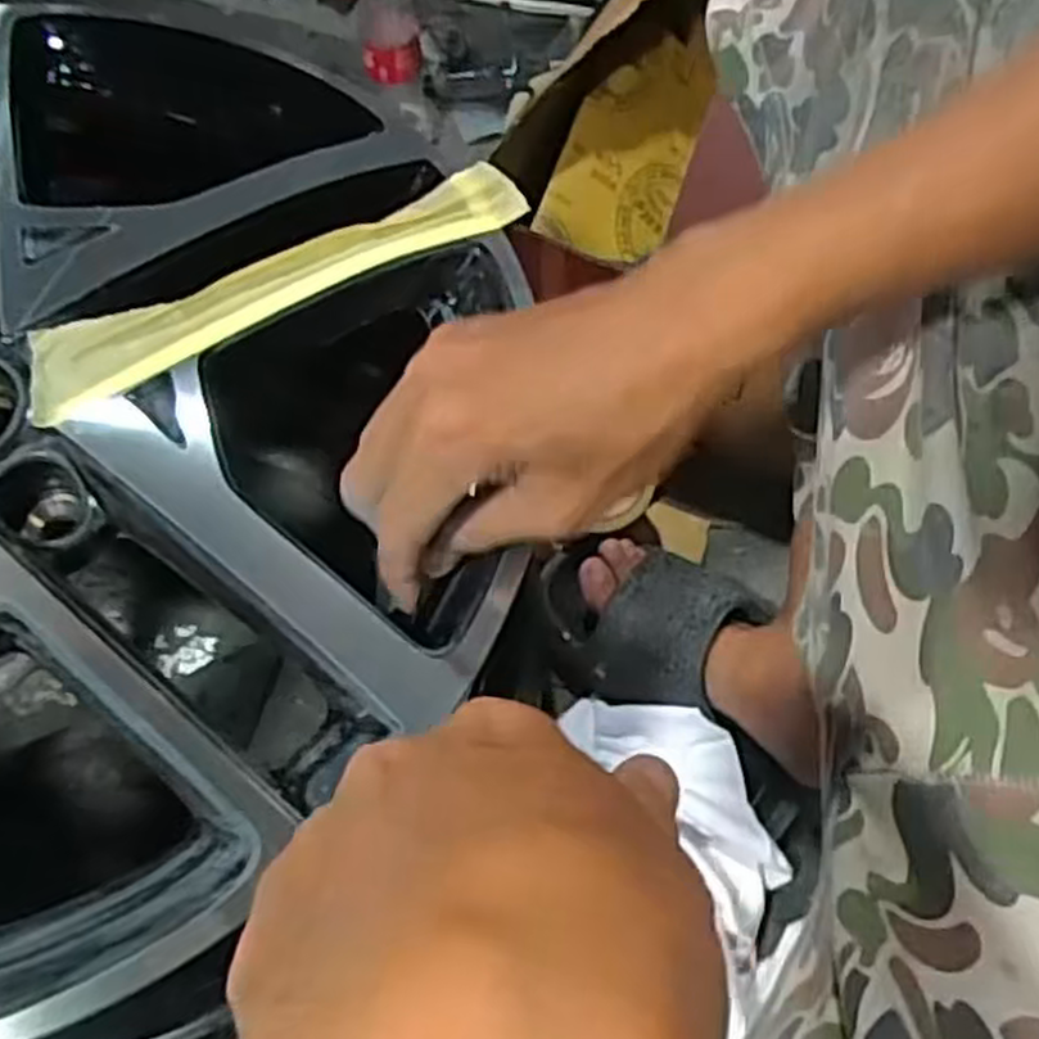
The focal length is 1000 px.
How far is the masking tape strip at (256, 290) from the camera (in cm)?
43.9
